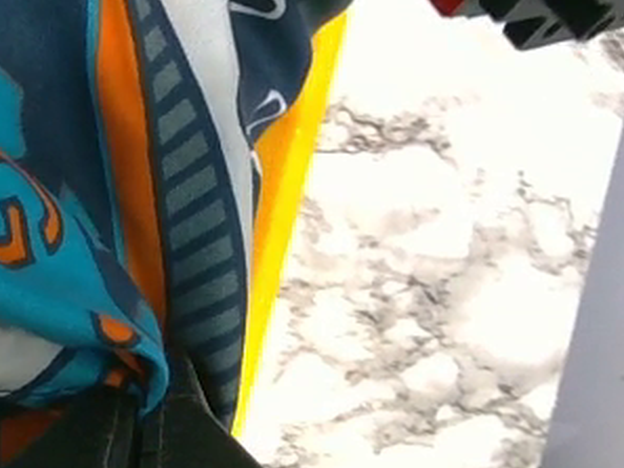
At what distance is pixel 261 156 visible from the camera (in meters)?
0.26

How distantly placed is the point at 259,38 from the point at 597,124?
1.221 ft

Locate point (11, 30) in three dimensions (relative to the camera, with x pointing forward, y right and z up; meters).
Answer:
(0.114, -0.043, 0.029)

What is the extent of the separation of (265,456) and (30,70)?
0.28 metres

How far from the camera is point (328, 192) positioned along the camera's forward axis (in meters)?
0.36

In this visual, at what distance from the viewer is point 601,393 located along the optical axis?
0.55 meters

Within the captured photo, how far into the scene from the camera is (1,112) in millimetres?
114

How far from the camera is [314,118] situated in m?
0.26

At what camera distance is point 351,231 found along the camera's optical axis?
0.37 metres

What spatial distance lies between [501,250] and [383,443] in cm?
12.0

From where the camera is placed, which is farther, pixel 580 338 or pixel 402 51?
pixel 580 338

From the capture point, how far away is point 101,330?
10.6 cm

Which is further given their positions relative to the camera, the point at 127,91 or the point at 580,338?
the point at 580,338

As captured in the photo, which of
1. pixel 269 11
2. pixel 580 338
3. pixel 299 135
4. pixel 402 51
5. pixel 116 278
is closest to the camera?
pixel 116 278

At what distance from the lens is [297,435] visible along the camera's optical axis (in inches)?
14.75

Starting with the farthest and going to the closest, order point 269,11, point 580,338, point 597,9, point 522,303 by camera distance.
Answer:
point 580,338 → point 522,303 → point 269,11 → point 597,9

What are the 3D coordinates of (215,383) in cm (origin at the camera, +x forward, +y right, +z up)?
(13.2, -1.6, -2.4)

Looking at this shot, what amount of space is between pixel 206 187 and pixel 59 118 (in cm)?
2.4

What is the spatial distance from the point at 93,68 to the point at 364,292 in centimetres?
27.9

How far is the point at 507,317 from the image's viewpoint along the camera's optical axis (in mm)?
470

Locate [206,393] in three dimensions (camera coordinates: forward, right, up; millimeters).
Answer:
(132, -17, -26)

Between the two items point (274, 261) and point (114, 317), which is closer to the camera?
point (114, 317)
